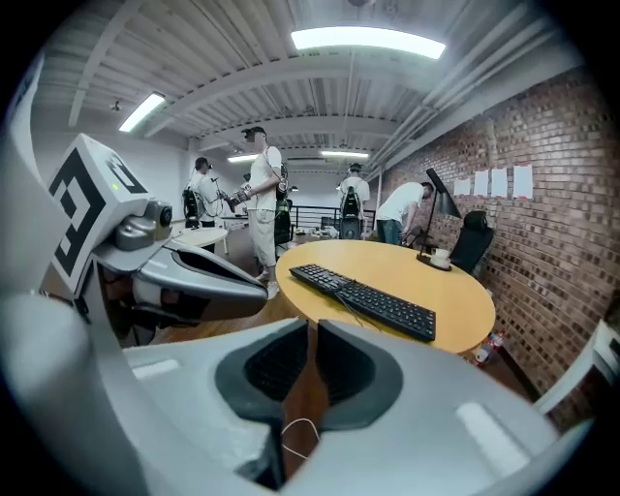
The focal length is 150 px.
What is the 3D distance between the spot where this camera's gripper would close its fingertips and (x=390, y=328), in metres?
0.28

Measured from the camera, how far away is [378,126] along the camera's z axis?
2.36m

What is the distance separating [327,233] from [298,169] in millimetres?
2517

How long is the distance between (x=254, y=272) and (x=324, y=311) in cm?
207.8

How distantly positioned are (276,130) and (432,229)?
359.1cm

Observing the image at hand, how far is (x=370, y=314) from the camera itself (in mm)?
305

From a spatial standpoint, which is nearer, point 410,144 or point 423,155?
point 423,155

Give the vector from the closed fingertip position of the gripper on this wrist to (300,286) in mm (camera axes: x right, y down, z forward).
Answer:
(-25, 74, 345)

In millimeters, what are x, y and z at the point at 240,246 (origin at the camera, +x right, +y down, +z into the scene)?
(-1726, 12, 3399)

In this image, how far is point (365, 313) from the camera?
31.3 cm

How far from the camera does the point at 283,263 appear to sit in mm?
615

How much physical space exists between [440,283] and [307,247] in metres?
0.70

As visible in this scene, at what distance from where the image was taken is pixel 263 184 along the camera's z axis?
133.3 centimetres

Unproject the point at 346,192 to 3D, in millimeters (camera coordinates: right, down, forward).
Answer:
(570, -870, 2258)

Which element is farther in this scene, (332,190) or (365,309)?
(332,190)

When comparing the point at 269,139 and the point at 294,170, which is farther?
the point at 294,170

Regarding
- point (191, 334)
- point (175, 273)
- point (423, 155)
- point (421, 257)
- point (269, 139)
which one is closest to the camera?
point (175, 273)

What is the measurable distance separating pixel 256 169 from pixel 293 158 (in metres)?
3.91

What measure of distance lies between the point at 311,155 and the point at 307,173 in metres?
0.67

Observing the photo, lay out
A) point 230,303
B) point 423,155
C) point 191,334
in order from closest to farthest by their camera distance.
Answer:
point 230,303
point 191,334
point 423,155

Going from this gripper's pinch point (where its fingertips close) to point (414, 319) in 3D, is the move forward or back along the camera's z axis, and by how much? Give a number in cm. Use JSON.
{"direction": "forward", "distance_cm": 16.2}

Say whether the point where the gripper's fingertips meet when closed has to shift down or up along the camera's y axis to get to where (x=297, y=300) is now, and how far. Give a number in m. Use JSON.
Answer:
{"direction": "down", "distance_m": 0.093}

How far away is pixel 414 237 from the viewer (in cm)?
235.0

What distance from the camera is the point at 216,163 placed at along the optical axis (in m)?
3.82

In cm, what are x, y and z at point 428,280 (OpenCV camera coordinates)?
(48.1, 14.1, 49.8)

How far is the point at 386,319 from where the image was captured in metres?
0.28

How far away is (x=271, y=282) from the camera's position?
1.66 m
